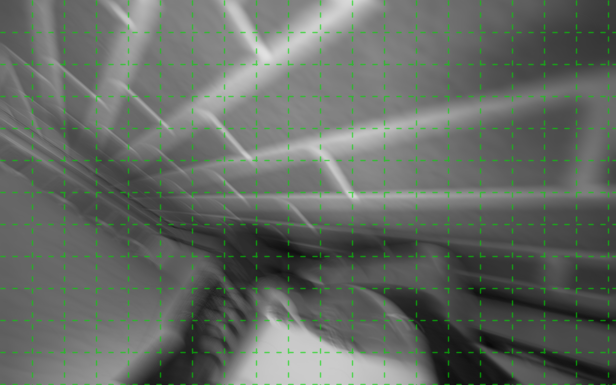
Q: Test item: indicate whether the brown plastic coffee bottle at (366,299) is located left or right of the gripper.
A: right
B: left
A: A
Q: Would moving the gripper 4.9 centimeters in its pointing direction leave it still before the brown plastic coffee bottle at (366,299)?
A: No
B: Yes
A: A
